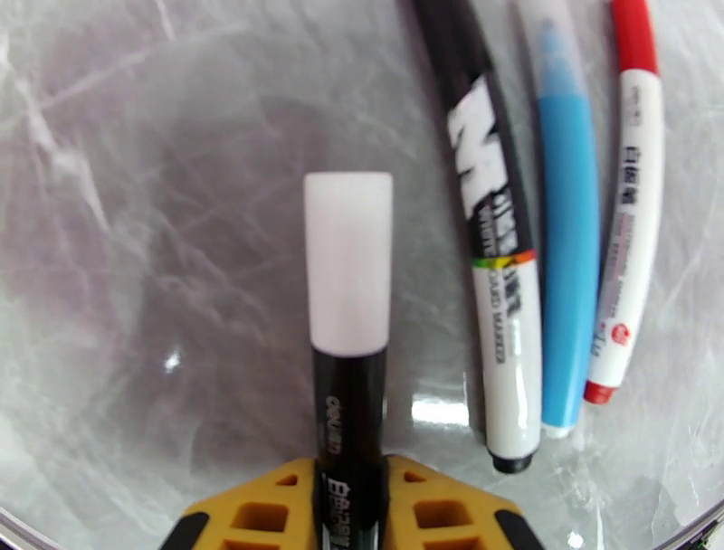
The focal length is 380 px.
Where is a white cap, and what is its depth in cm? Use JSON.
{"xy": [347, 204], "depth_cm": 5.8}
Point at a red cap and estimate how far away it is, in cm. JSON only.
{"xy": [596, 393], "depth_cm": 9.3}
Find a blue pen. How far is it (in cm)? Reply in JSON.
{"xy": [564, 106], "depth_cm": 7.7}
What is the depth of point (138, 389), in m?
0.091
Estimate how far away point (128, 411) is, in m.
0.092
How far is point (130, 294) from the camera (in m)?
0.086
